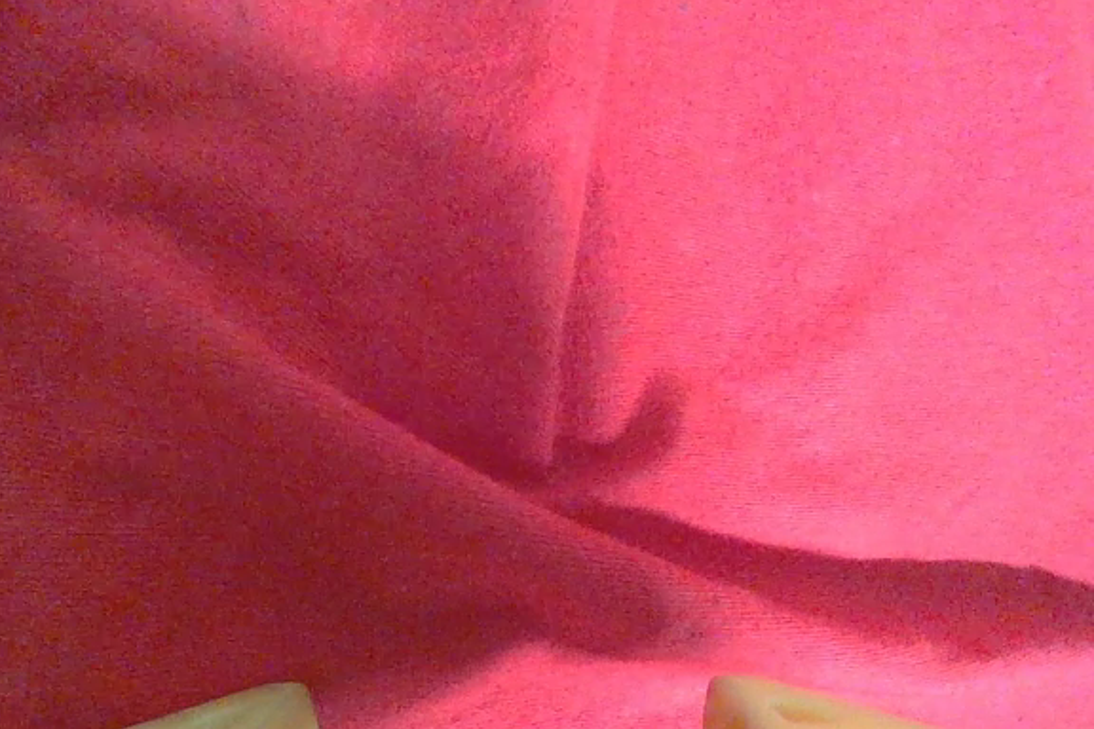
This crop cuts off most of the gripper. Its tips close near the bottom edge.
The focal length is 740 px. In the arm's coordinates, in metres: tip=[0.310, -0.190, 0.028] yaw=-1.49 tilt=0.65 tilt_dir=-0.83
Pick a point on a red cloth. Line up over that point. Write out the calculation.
Red cloth: at (496, 365)
Spot straight below the gripper: (470, 686)
Error right in the image ~ 0.006 m
Error up in the image ~ 0.044 m
Image right, in the arm's axes = (cos(yaw), sin(yaw)) = (cos(-1.49), sin(-1.49)) = (0.081, -0.997)
Image up, in the arm's axes = (-sin(yaw), cos(yaw)) = (0.997, 0.081)
Move = error right * image right + error up * image up = 0.006 * (0.081, -0.997) + 0.044 * (0.997, 0.081) = (0.044, -0.002) m
New position = tip + move = (0.310, -0.190) + (0.044, -0.002) = (0.354, -0.192) m
Distance to move = sqrt(0.044**2 + (-0.002)**2) = 0.044 m
Already lined up (within 0.02 m)? 0.044 >= 0.02, so no
